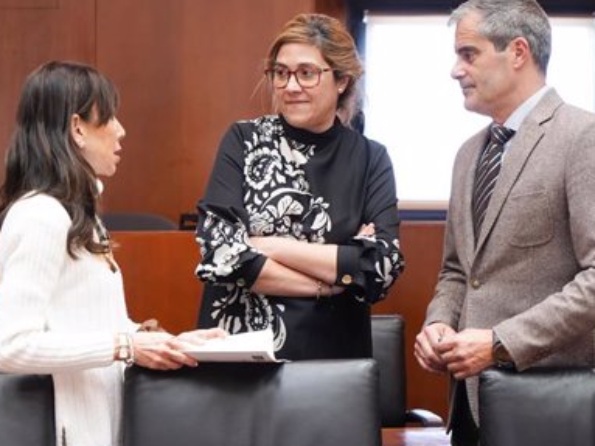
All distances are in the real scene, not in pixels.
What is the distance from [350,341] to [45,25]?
471 centimetres

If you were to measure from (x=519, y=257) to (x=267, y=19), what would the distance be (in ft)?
15.5

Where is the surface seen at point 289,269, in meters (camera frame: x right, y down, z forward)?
(-0.02, 0.11, 3.14)

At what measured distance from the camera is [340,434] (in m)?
2.85

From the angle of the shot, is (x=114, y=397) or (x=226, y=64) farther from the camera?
(x=226, y=64)

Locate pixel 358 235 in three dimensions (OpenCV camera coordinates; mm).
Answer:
(143, 29, 3226)

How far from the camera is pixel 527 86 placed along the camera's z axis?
10.1 ft

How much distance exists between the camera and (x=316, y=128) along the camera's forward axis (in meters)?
3.26

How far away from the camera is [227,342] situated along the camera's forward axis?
272cm

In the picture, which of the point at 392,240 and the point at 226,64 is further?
the point at 226,64

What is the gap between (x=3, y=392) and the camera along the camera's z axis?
2813mm

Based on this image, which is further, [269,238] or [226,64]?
[226,64]

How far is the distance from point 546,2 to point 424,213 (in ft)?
4.72

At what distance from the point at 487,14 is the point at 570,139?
35 centimetres

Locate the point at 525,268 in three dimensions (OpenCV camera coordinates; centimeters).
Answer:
(50, 10, 299)

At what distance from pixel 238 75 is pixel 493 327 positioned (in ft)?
15.5

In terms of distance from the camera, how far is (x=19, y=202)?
2744 millimetres

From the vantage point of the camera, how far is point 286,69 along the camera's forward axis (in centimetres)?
323

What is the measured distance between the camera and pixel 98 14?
750cm

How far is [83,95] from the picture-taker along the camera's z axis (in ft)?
9.33

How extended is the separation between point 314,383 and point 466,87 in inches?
30.4
